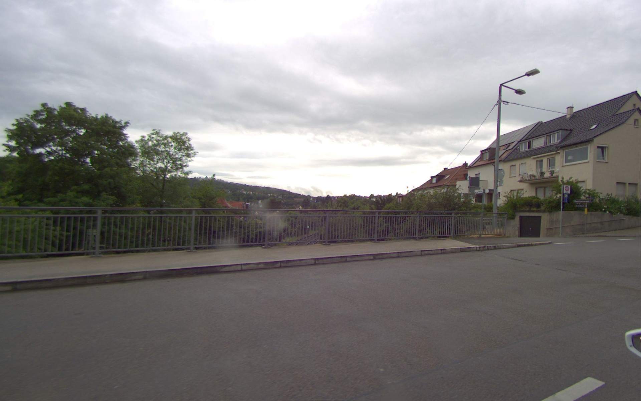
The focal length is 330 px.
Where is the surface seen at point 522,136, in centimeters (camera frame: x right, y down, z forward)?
(2571, -821, 4237)

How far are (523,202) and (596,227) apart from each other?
642 centimetres

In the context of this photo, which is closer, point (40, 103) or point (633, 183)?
point (40, 103)

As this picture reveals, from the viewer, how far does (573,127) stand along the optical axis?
34.4m

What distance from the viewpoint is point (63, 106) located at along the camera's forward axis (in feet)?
72.0

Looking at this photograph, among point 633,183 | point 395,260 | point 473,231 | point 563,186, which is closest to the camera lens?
point 395,260

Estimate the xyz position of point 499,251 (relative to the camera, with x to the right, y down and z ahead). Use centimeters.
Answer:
(622, 165, 1157)

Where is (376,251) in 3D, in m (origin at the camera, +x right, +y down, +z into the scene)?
(1.65, 1.44, 10.20)

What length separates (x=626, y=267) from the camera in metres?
8.46

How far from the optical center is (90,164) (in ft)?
71.6

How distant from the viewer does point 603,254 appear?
11.0m

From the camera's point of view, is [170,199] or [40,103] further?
[170,199]

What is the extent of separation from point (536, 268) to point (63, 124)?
27.3 meters

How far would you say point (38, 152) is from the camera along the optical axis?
22.1m

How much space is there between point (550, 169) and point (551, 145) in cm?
271

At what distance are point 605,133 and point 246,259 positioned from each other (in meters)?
34.1

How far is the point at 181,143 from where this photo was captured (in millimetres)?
32199

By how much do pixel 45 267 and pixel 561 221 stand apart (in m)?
31.7

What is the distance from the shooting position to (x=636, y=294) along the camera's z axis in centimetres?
579

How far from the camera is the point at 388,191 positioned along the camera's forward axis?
2502 cm

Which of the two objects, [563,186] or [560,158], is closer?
[563,186]

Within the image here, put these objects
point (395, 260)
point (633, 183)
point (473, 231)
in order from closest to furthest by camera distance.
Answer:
point (395, 260) < point (473, 231) < point (633, 183)

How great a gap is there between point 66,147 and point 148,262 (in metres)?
18.8
